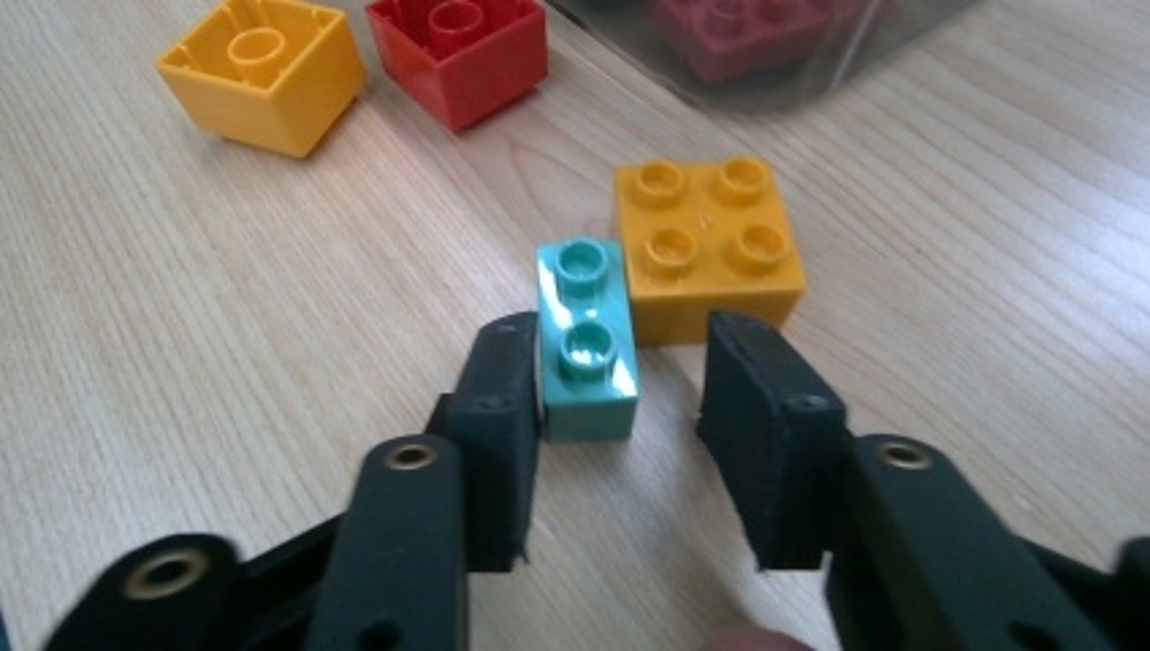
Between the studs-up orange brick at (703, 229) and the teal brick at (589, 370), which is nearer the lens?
The teal brick is closest.
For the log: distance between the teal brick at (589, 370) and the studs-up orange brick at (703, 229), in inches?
Just about 1.8 inches.
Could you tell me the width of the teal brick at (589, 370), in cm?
It measures about 1.4 centimetres.
